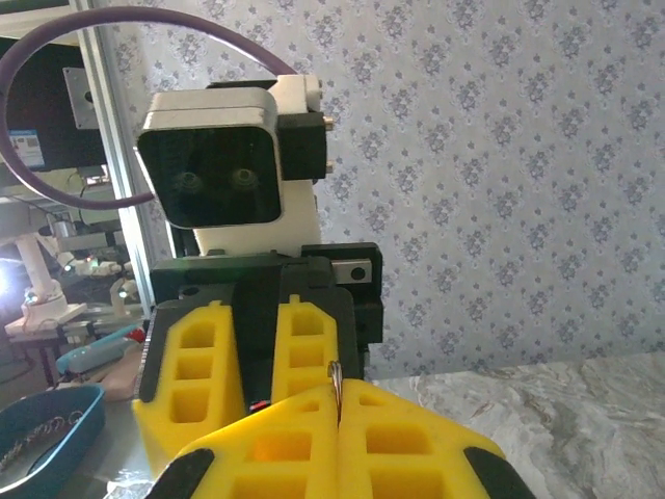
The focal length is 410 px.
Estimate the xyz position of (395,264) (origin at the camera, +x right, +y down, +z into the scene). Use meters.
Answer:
(0.114, 0.027, 0.756)

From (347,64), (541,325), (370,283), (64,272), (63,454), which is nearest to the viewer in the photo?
(370,283)

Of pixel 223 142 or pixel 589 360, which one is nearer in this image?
pixel 223 142

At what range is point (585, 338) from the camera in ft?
2.579

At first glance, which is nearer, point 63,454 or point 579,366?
point 63,454

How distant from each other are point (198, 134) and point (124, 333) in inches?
40.75

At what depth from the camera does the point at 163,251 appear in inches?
29.89

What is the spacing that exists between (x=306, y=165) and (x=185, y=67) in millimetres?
657

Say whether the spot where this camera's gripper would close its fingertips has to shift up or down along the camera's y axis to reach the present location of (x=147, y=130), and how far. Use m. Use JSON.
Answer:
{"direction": "up", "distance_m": 0.069}

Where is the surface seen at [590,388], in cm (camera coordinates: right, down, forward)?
(41.4, 22.3, 64.7)

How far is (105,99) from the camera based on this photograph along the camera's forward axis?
0.670m

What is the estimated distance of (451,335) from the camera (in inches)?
30.95

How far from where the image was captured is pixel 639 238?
73.9cm

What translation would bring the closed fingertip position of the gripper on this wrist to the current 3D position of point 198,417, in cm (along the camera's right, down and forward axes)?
(-4.0, 1.3, 2.4)

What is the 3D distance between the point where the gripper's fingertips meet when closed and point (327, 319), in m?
0.044

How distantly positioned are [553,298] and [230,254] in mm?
759

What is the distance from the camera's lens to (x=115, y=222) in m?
0.841

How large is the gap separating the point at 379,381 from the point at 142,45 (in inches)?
28.16

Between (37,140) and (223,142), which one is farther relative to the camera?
(37,140)

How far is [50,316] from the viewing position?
1185 millimetres

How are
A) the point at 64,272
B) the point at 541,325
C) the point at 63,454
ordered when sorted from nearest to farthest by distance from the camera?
the point at 63,454 → the point at 541,325 → the point at 64,272

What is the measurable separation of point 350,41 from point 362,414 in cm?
70.4

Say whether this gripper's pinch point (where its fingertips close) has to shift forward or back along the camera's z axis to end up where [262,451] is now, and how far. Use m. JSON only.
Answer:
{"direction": "back", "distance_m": 0.021}

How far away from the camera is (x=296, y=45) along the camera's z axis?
672mm

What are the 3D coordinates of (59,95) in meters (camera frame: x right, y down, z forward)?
(-0.512, -0.289, 0.751)

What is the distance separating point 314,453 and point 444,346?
30.57 inches

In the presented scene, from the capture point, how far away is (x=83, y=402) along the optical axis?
2.333ft
